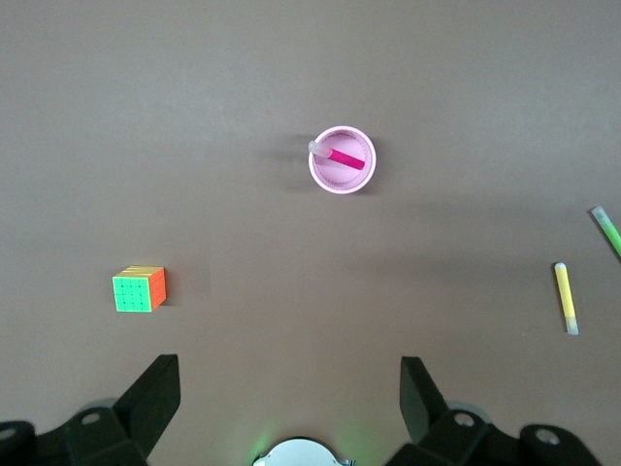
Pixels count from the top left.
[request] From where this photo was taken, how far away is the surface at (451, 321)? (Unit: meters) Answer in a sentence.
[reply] The camera sees the surface at (451, 321) at a depth of 0.648m.
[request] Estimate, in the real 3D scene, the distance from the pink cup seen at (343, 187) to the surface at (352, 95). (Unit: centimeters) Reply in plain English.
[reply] Straight-line distance, the pink cup seen at (343, 187) to the surface at (352, 95): 14.8cm.
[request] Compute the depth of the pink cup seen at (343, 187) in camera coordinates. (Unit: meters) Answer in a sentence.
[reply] The pink cup seen at (343, 187) lies at roughly 0.544m from the camera.
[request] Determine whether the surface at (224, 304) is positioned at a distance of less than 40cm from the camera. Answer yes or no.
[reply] No.
